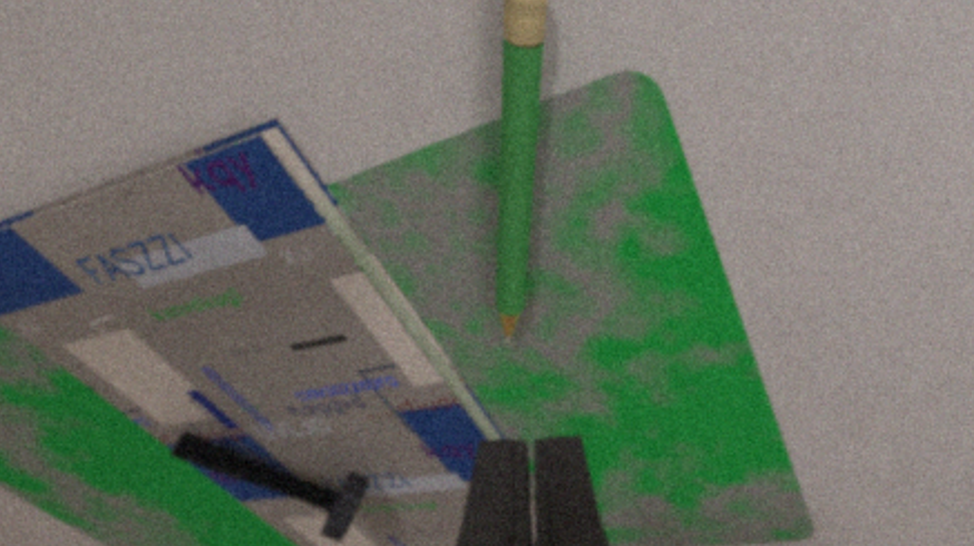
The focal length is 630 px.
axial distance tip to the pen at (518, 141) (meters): 0.08
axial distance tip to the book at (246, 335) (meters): 0.10
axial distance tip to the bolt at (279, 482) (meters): 0.10
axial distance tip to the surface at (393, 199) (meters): 0.10
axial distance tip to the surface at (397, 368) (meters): 0.10
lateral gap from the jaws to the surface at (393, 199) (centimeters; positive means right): -4
